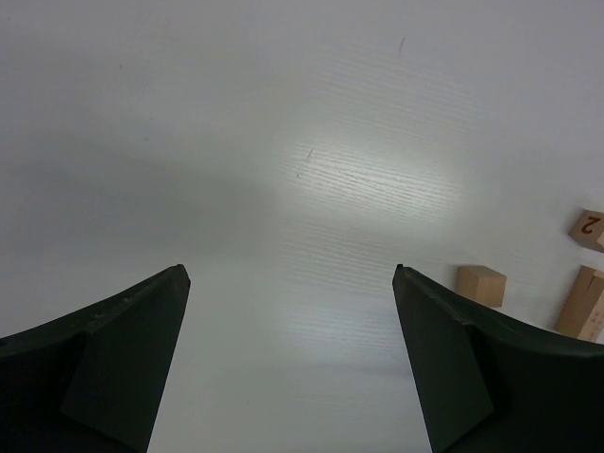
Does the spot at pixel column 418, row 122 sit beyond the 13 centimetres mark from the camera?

Yep.

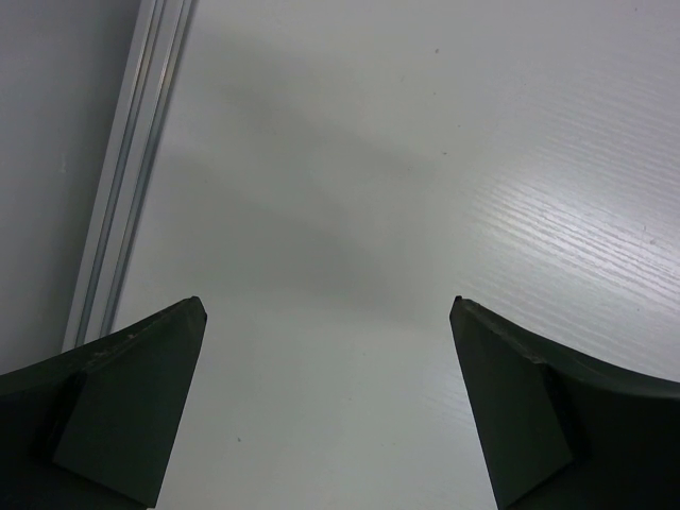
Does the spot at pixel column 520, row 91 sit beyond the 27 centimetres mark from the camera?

Nope.

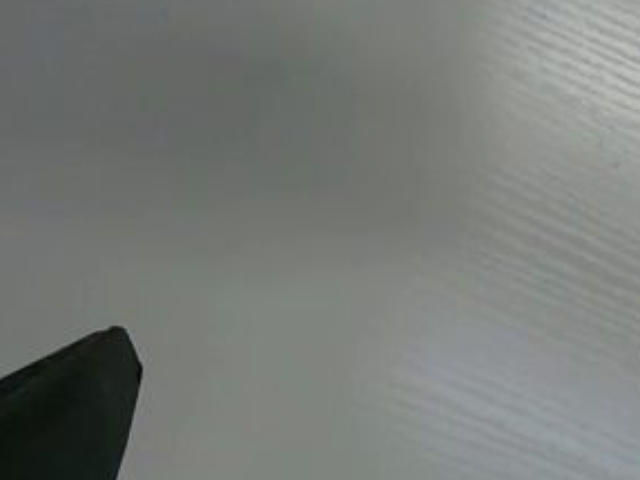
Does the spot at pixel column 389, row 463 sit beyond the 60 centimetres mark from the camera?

Nope.

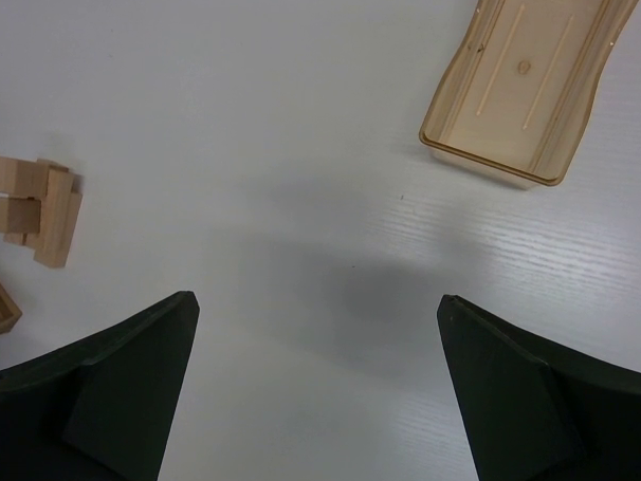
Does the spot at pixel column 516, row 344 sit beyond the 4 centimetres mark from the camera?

Yep.

